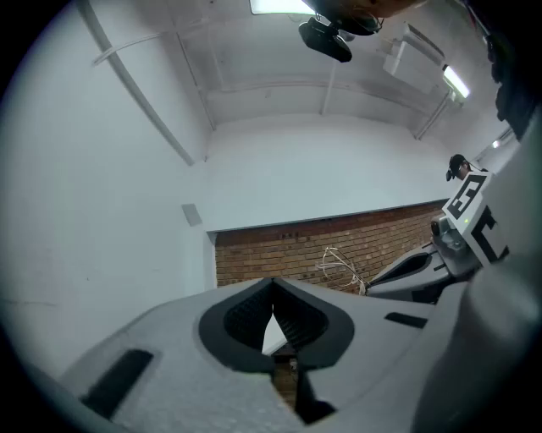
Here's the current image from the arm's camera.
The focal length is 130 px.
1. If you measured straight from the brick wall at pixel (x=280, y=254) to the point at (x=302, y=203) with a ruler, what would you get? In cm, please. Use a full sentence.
From the brick wall at pixel (x=280, y=254) to the point at (x=302, y=203) it is 54.1 cm.
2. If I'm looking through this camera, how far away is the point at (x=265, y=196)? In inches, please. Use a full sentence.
From where the picture was taken, the point at (x=265, y=196) is about 49.2 in away.
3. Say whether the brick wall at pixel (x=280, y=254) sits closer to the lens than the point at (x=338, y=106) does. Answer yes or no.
yes
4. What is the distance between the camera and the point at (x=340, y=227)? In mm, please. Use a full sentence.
The depth of the point at (x=340, y=227) is 1260 mm.
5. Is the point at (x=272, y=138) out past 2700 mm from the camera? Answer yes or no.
no
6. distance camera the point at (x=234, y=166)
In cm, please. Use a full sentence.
Relative to the camera, the point at (x=234, y=166) sits at a depth of 139.1 cm.
